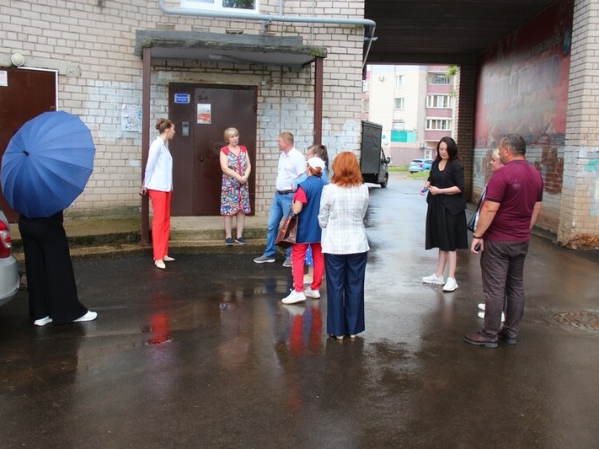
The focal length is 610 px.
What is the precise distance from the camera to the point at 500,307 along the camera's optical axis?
525 cm

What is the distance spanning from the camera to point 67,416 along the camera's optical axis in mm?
3848

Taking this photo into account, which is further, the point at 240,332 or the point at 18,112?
the point at 18,112

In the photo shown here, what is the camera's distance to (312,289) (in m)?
6.85

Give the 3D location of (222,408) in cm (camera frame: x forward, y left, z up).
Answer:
(399, 50, -120)

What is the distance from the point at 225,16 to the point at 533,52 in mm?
7567

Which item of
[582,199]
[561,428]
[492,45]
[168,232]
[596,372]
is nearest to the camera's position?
[561,428]

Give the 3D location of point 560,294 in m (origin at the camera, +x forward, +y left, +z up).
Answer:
(7.21, -3.06, -0.82)

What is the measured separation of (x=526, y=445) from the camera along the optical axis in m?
3.61

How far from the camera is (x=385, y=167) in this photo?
27344 millimetres

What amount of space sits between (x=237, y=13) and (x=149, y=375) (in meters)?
6.69

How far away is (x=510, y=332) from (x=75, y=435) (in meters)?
3.65

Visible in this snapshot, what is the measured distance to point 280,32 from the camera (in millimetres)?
9872

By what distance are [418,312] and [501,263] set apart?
4.45ft

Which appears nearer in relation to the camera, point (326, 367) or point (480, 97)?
point (326, 367)

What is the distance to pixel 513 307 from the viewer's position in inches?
210

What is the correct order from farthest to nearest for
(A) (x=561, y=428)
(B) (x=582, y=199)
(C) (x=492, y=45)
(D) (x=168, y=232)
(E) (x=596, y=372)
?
(C) (x=492, y=45), (B) (x=582, y=199), (D) (x=168, y=232), (E) (x=596, y=372), (A) (x=561, y=428)

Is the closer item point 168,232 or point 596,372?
point 596,372

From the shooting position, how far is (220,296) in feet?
22.2

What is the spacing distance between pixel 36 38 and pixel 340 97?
186 inches

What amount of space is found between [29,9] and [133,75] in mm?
1708

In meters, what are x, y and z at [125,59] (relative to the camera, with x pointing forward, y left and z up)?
(9.58, 2.72, 2.59)

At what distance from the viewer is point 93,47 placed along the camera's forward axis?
9331 mm
